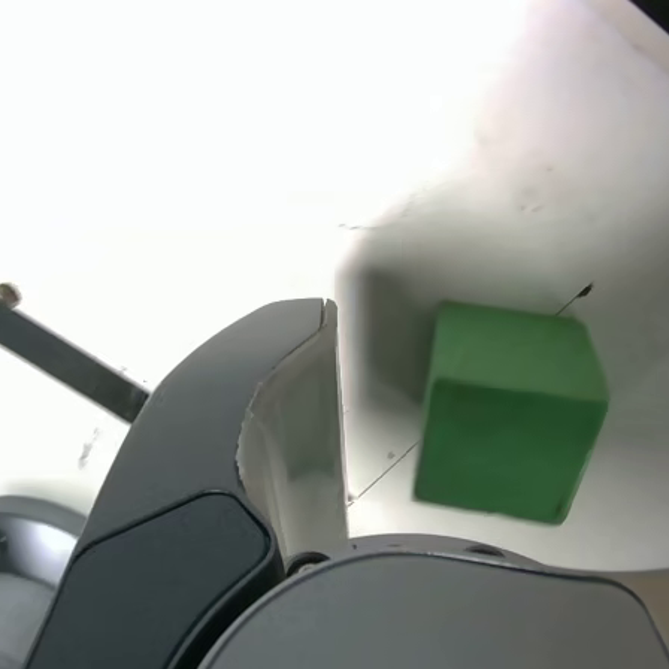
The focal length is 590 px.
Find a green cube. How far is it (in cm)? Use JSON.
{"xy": [518, 399], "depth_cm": 13.0}
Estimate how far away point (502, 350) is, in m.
0.143
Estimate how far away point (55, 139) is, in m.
0.163
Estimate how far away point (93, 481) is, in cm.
23.8
